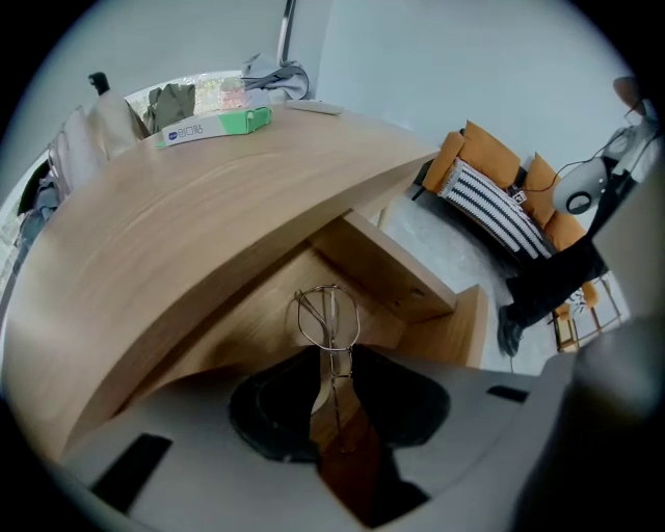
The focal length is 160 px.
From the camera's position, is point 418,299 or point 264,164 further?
point 418,299

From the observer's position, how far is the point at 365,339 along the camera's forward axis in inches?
5.83

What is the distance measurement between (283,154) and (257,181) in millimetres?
37

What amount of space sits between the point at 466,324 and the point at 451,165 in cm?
109.0

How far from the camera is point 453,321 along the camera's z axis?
100mm

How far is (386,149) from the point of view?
0.131 metres

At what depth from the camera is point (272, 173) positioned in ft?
0.219

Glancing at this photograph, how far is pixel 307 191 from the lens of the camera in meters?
0.062

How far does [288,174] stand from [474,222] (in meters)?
1.646

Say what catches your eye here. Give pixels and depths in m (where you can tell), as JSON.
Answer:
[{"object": "open drawer", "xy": [416, 286], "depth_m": 0.118}, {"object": "tabletop", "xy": [187, 208]}, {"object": "green box", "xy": [213, 123]}]

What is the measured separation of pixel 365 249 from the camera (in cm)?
12.9

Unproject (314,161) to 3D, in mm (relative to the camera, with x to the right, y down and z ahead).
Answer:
(-11, -61, 81)

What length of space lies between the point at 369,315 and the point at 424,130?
68.61 inches

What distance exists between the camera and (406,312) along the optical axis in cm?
14.8

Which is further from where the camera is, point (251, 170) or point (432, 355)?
point (432, 355)

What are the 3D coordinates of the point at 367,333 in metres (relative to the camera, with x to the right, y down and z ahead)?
(0.034, 0.069, 0.151)

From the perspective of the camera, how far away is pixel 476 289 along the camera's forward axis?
99mm

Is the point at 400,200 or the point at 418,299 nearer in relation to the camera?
the point at 418,299
